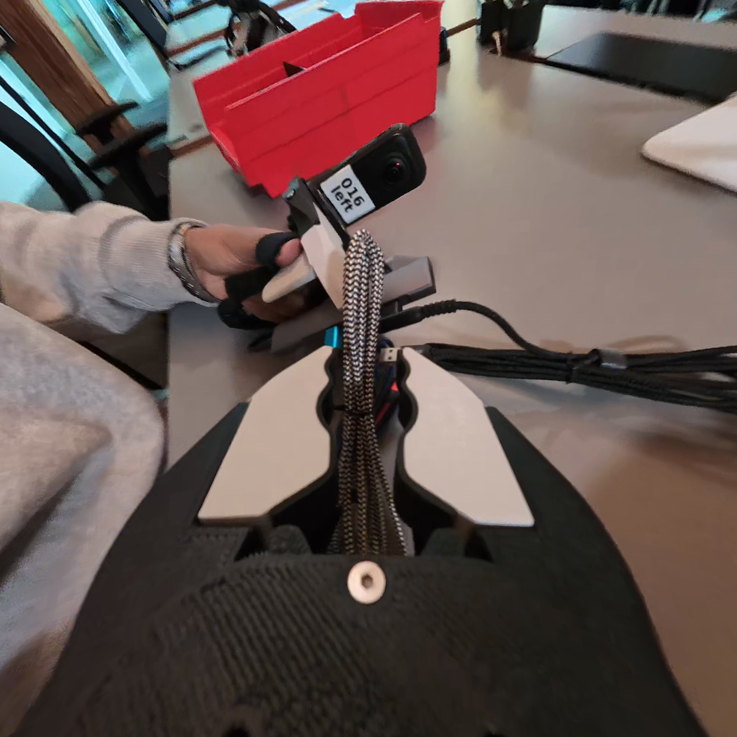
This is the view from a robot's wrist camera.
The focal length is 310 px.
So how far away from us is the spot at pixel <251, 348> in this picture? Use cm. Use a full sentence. From where the picture was taken, the spot at pixel <251, 348> is about 27.1 centimeters away.
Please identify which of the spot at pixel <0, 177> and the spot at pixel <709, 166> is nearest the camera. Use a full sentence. Depth-wise, of the spot at pixel <0, 177> and the spot at pixel <709, 166>, the nearer is the spot at pixel <709, 166>.
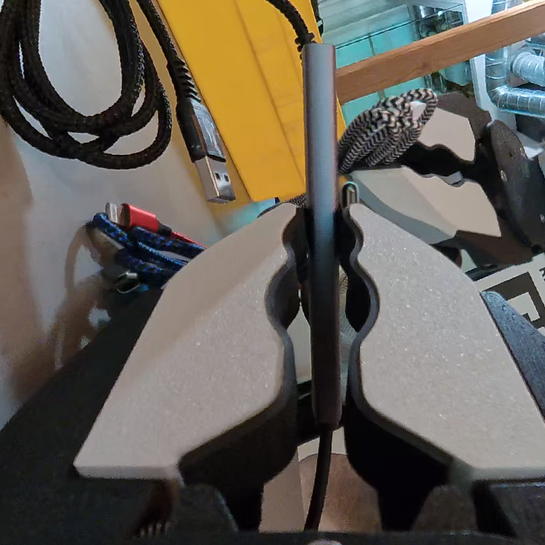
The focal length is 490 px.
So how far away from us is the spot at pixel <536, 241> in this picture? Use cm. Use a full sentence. From where the picture was taken, the spot at pixel <536, 241> is about 24.1 centimeters away.
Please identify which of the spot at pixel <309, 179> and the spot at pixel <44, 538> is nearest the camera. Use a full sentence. Depth-wise, of the spot at pixel <309, 179> and the spot at pixel <44, 538>, the nearer is the spot at pixel <44, 538>.
